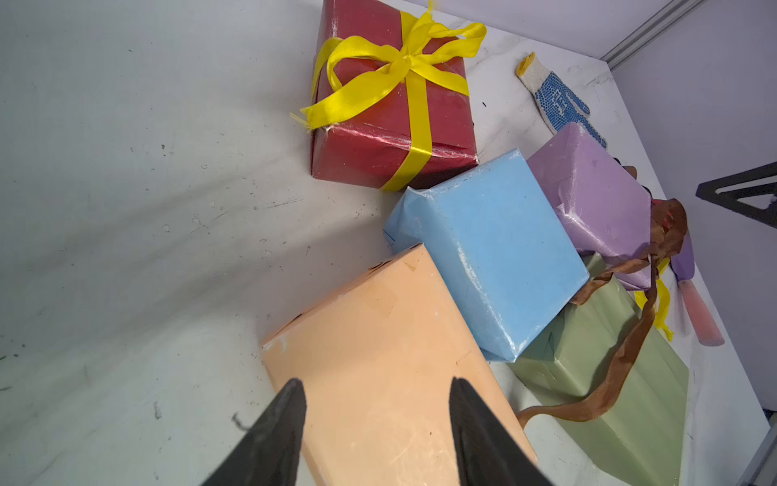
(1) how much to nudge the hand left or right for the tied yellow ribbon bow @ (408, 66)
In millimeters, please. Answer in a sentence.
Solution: The sideways correction needed to align the end effector with the tied yellow ribbon bow @ (408, 66) is 21 mm to the right.
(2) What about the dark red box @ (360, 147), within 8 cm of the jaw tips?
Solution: nope
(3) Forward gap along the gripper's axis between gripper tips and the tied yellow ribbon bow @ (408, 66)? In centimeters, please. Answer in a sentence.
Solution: The fingertips would draw level with the tied yellow ribbon bow @ (408, 66) after a forward move of 18.5 cm.
